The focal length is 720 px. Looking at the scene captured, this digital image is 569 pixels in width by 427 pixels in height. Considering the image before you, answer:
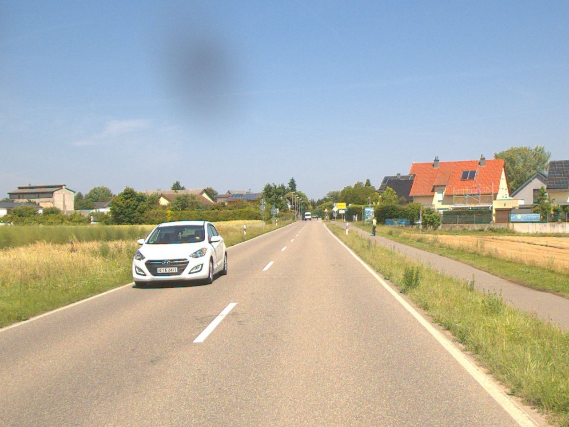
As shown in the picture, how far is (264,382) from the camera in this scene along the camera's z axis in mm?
6639

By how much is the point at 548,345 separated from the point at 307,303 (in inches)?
220

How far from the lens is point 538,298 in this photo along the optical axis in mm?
17051

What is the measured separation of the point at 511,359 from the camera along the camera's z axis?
6.97 metres

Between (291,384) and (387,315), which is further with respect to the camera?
(387,315)

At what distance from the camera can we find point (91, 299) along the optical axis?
14.6 metres

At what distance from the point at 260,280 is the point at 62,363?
31.7ft

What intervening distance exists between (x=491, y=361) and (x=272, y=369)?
227 cm

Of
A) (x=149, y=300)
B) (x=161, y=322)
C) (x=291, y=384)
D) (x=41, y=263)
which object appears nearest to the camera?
(x=291, y=384)

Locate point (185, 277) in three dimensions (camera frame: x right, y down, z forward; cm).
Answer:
(-234, 145, 1713)

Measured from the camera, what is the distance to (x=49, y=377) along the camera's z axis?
7174 mm

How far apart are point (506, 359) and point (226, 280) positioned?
37.3 feet

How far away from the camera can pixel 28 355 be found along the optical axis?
842cm

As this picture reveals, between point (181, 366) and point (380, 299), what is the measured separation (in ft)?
21.2

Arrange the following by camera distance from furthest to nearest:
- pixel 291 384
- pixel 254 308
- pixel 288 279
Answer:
pixel 288 279, pixel 254 308, pixel 291 384

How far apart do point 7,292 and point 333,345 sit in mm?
8598

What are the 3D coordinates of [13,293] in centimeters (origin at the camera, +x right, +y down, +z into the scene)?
(-529, 149, 1442)

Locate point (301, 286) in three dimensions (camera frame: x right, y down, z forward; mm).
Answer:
(366, 1526, 15626)

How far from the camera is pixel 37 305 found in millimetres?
12947

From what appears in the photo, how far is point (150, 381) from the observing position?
6754mm

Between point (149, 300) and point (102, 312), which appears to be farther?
point (149, 300)

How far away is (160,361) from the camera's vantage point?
304 inches

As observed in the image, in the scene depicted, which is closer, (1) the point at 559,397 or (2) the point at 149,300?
(1) the point at 559,397
